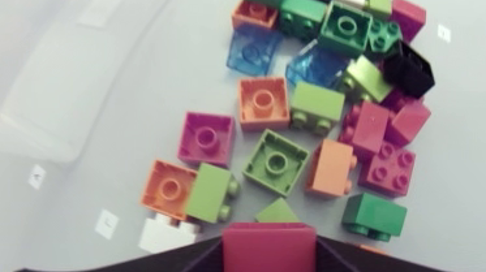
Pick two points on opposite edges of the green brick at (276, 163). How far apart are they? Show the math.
Actual size: about 3.2 cm
Opposite edges: (254, 152), (298, 175)
Size in pixels = sqrt((298 - 254)^2 + (175 - 152)^2) = 50 px
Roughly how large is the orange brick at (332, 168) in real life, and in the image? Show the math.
Actual size: about 3.2 cm
Opposite edges: (327, 195), (338, 143)
Size in pixels = sqrt((338 - 327)^2 + (195 - 143)^2) = 53 px
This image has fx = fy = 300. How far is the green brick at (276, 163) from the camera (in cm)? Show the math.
Distance = focal length * actual size / size in pixels = 300 * 3.2 / 50 = 19.2 cm
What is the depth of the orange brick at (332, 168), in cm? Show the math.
Distance = focal length * actual size / size in pixels = 300 * 3.2 / 53 = 18.1 cm
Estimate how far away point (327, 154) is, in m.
0.17
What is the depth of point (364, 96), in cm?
18.6
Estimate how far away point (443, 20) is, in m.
0.24
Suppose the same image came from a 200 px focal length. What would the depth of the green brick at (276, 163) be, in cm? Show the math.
Distance = focal length * actual size / size in pixels = 200 * 3.2 / 50 = 12.8 cm
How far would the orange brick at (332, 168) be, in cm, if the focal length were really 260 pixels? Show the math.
Distance = focal length * actual size / size in pixels = 260 * 3.2 / 53 = 15.7 cm
